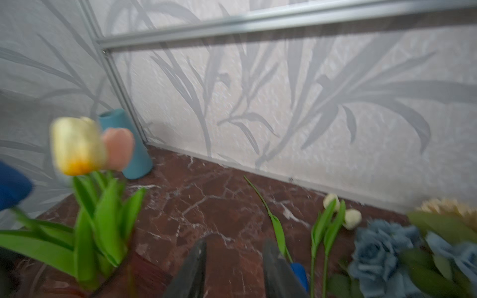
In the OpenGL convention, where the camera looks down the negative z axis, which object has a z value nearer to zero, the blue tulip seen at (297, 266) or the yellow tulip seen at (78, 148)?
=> the yellow tulip
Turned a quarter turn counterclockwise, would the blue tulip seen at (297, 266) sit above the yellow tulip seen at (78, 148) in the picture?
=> yes
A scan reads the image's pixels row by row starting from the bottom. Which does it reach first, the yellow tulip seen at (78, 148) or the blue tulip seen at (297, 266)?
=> the blue tulip
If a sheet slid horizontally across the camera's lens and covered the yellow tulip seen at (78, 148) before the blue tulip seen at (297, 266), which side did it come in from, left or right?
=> left
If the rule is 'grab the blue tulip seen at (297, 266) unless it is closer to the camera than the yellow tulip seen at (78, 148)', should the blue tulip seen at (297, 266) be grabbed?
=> yes
